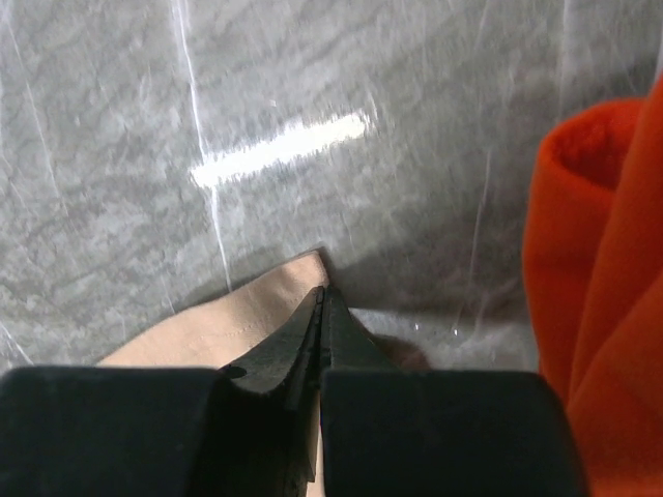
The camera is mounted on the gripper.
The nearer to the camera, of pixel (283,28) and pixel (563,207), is pixel (563,207).
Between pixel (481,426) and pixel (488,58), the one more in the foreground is pixel (481,426).
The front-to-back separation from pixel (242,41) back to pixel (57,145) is 37 mm.
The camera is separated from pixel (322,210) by 141 mm.
